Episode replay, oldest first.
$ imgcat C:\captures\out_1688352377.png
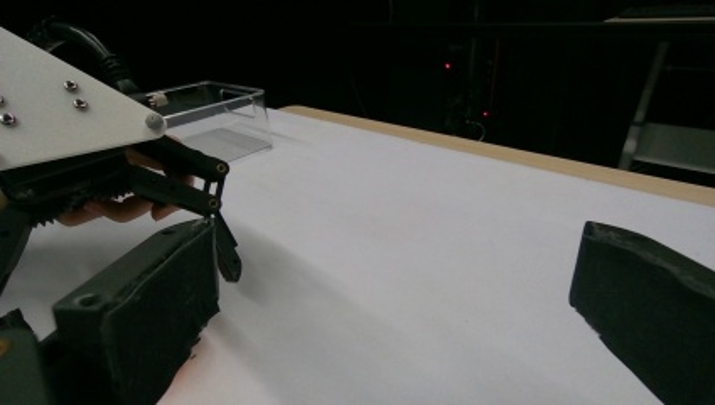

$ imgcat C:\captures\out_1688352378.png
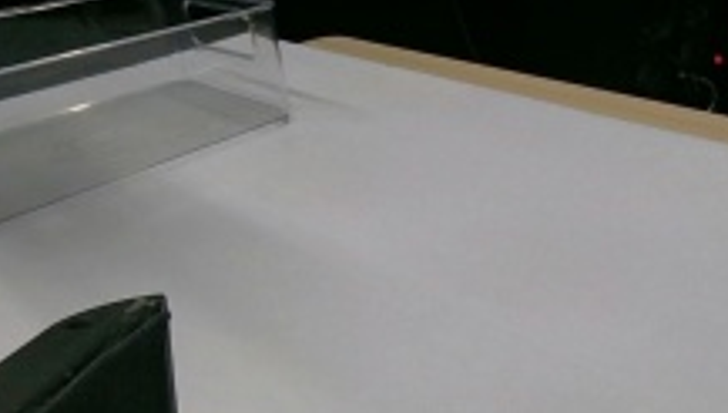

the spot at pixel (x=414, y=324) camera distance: 28.7 centimetres
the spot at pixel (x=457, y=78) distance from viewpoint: 58.4 centimetres
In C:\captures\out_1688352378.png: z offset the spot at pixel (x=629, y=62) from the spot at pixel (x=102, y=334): 137.6 centimetres
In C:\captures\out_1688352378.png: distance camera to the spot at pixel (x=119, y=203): 42.4 centimetres
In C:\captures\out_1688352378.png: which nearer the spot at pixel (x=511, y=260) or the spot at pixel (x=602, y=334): the spot at pixel (x=602, y=334)
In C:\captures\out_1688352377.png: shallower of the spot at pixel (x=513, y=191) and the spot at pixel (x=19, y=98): the spot at pixel (x=19, y=98)
